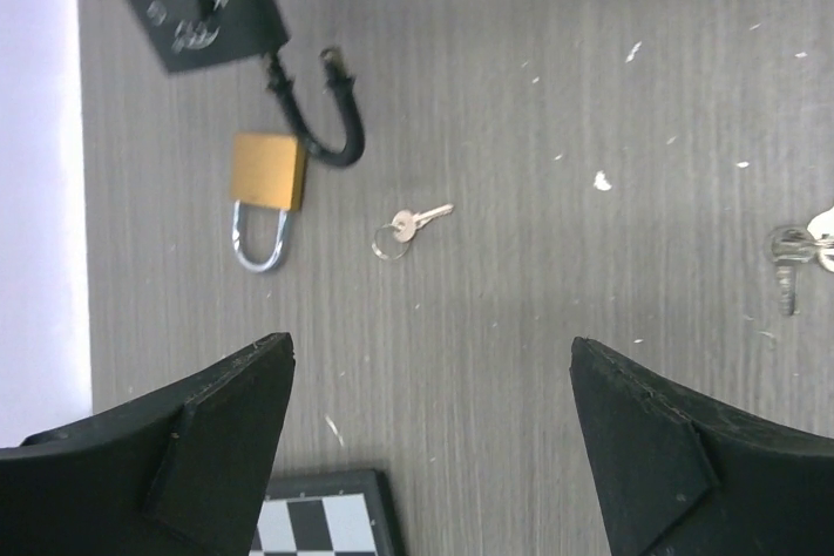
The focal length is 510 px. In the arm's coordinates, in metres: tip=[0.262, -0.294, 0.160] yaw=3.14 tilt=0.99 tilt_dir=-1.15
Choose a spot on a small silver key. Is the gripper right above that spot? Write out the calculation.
Small silver key: pixel (793, 249)
Spot straight below the gripper: (573, 315)
Error right in the image: about 0.098 m
Error up in the image: about 0.033 m
Image right, in the arm's axes = (cos(yaw), sin(yaw)) = (cos(3.14), sin(3.14)) = (-1.000, 0.002)
Image up, in the arm's axes = (-sin(yaw), cos(yaw)) = (-0.002, -1.000)
Move = error right * image right + error up * image up = 0.098 * (-1.000, 0.002) + 0.033 * (-0.002, -1.000) = (-0.098, -0.033) m
Goal = tip + move = (0.262, -0.294) + (-0.098, -0.033) = (0.164, -0.327) m
Distance to move = sqrt((-0.098)^2 + (-0.033)^2) = 0.103 m
Lined up (within 0.02 m)? 0.103 >= 0.02, so no
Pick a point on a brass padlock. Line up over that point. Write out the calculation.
Brass padlock: pixel (269, 155)
Spot straight below the gripper: (573, 315)
Error right in the image: about -0.208 m
Error up in the image: about 0.107 m
Image right, in the arm's axes = (cos(yaw), sin(yaw)) = (cos(3.14), sin(3.14)) = (-1.000, 0.002)
Image up, in the arm's axes = (-sin(yaw), cos(yaw)) = (-0.002, -1.000)
Move = error right * image right + error up * image up = -0.208 * (-1.000, 0.002) + 0.107 * (-0.002, -1.000) = (0.208, -0.107) m
Goal = tip + move = (0.262, -0.294) + (0.208, -0.107) = (0.470, -0.401) m
Distance to move = sqrt(0.208^2 + (-0.107)^2) = 0.234 m
Lined up before the move (within 0.02 m)? 0.234 >= 0.02, so no
